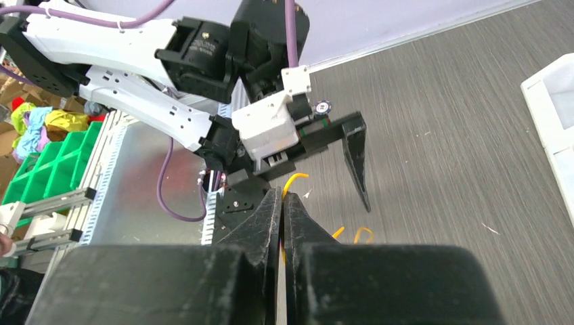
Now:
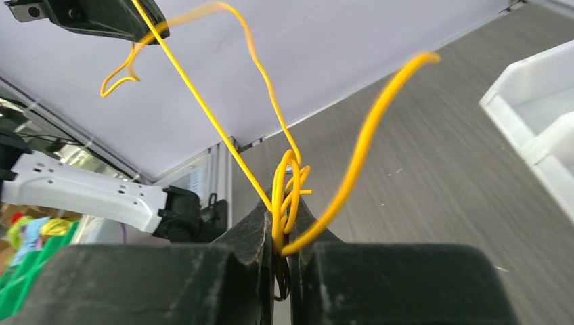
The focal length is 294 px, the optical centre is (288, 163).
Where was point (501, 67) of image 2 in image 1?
[552, 49]
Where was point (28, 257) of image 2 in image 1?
[48, 147]
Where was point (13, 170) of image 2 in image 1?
[87, 75]
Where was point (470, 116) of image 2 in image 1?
[506, 94]
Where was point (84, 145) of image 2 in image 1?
hidden
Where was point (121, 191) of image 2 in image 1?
[172, 112]
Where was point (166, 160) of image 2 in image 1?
hidden
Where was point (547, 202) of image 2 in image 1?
[551, 186]
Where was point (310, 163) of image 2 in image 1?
[342, 109]
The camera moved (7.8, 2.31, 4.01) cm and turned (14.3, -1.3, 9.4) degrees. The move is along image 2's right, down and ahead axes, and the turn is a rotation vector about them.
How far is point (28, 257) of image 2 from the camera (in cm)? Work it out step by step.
Match in image 1: (48, 147)
Lens distortion: small
Without the rotation = (48, 147) rotated by (-14.3, 1.3, -9.4) degrees = (58, 260)
Parallax in x = 58 − 28 = 30 px
Pixels from centre = 58 − 288 = -230 px
Depth = (focal length × move right − pixels from centre × move ahead) ÷ parallax = (294 × 7.8 − (-230) × 4.01) ÷ 30 = (2293.2 − (-922.3)) ÷ 30 = 3215.5 ÷ 30 = 107.2 cm
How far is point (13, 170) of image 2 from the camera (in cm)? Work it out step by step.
Match in image 1: (87, 75)
Lens distortion: small
Without the rotation = (87, 75) rotated by (-14.3, 1.3, -9.4) degrees = (97, 183)
Parallax in x = 97 − 13 = 84 px
Pixels from centre = 97 − 288 = -191 px
Depth = (focal length × move right − pixels from centre × move ahead) ÷ parallax = (294 × 7.8 − (-191) × 4.01) ÷ 84 = (2293.2 − (-765.91)) ÷ 84 = 3059.11 ÷ 84 = 36.4 cm
